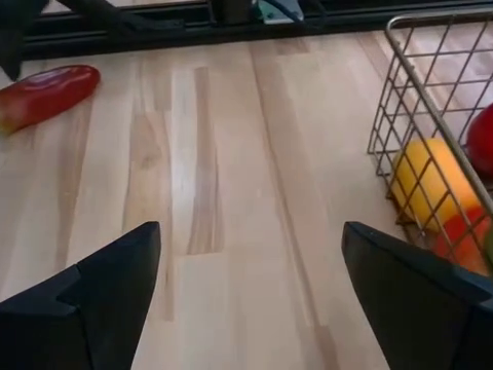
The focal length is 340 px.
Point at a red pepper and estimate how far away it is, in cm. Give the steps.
Position in the image: (43, 94)
Edges: (24, 79), (42, 121)
Apparent span = sqrt((42 - 24)^2 + (121 - 79)^2) = 46 px
Actual span: about 4.5 cm
Distance from the camera = focal length * actual span / apparent span = 340 * 4.5 / 46 = 33.3 cm
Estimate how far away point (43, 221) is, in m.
0.290
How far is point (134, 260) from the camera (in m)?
0.082
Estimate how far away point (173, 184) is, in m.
0.309
